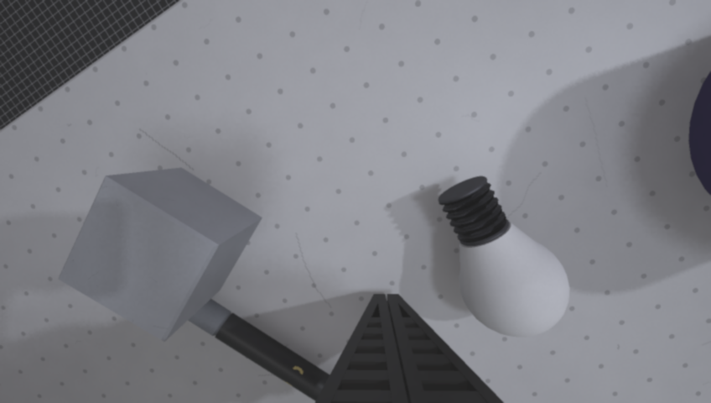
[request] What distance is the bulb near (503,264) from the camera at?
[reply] The bulb near (503,264) sits about 9.2 centimeters away.
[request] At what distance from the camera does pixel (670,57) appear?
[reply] I'd say 10.4 centimeters.
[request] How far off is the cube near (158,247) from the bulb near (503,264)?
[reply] My estimate is 9.9 centimeters.
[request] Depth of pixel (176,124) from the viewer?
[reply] That's 11.8 centimeters.
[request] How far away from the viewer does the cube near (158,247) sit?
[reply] 8.8 centimeters.
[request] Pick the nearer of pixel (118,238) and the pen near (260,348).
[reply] Pixel (118,238) is closer to the camera.
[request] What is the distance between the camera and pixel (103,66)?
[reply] I'd estimate 11.6 centimeters.
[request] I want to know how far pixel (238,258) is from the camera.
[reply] Looks like 12.4 centimeters.
